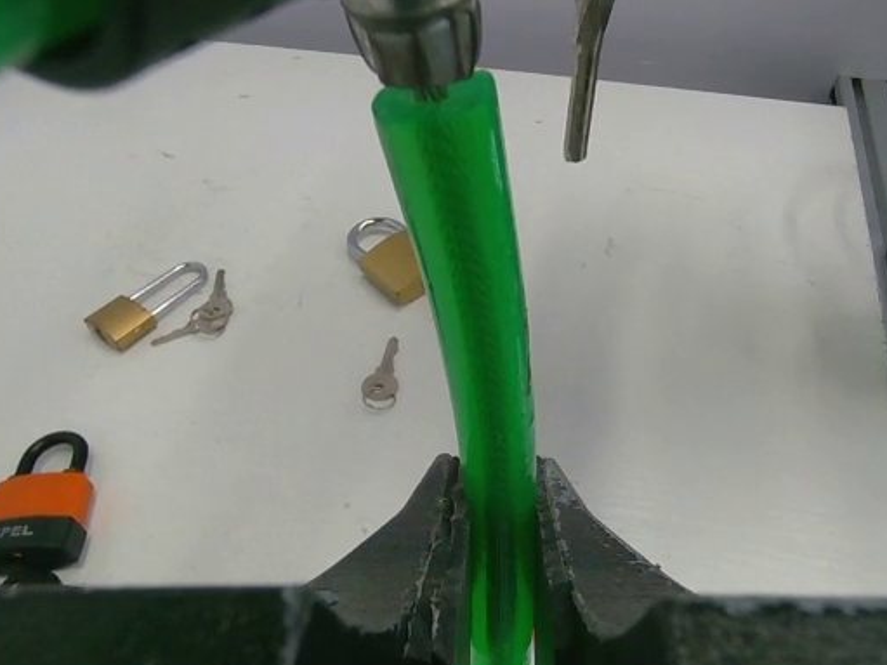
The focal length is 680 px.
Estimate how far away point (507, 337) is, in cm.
9.2
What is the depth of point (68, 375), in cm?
37.7
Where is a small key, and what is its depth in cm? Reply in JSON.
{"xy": [379, 386], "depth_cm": 37.2}
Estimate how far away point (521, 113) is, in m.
0.53
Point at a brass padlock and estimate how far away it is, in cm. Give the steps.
Position in the image: (125, 320)
Opposite edges: (100, 337), (205, 267)
Size in the image = √((205 − 100)² + (337 − 267)²) = 126 px
Physical size ≈ 7.5 cm
Depth = focal length × physical size ÷ size in the image = 680 × 7.5 ÷ 126 = 40.5 cm
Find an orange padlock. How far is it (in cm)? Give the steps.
Position in the image: (32, 525)
Opposite edges: (8, 571), (84, 439)
Size in the image = √((84 − 8)² + (571 − 439)²) = 152 px
Physical size ≈ 7.0 cm
Depth = focal length × physical size ÷ size in the image = 680 × 7.0 ÷ 152 = 31.3 cm
